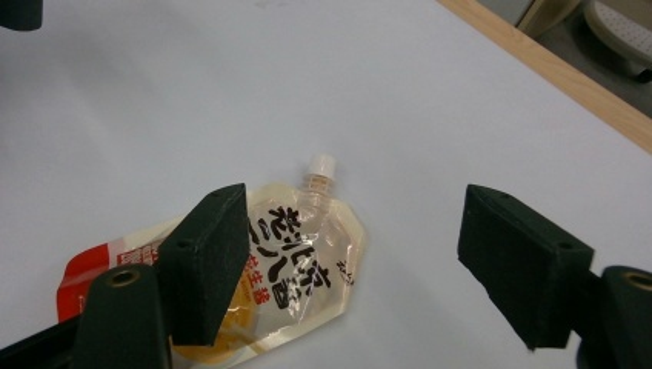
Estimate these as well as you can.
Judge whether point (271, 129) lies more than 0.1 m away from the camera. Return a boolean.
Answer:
True
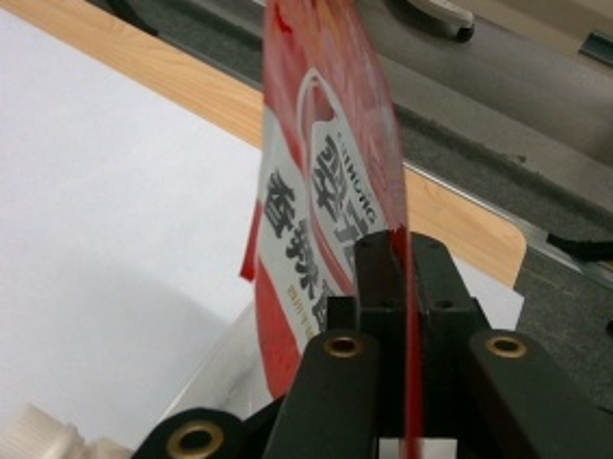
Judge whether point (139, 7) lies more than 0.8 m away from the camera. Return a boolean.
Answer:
True
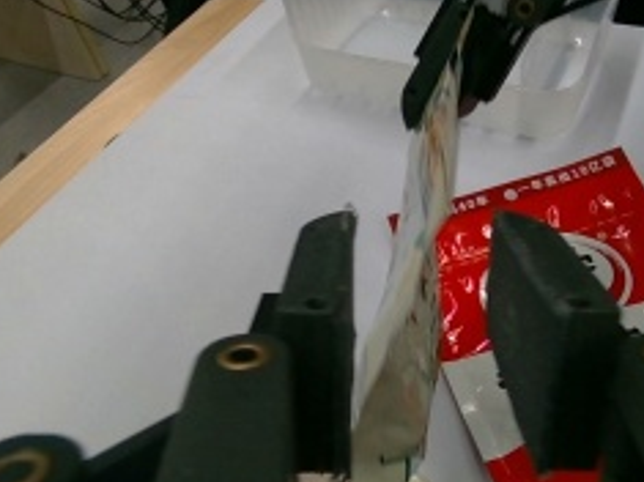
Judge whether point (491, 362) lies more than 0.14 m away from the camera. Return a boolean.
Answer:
True
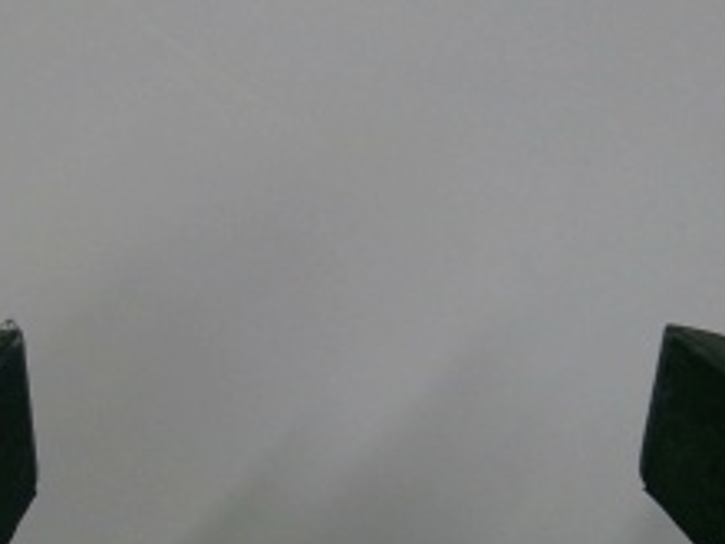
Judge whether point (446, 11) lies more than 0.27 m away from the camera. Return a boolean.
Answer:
False
